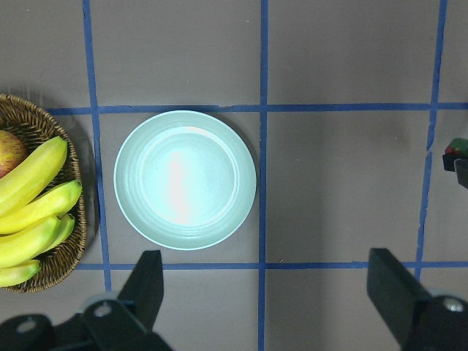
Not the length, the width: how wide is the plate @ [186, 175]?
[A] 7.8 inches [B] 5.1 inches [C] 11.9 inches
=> A
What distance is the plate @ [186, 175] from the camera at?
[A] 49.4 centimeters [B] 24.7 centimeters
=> A
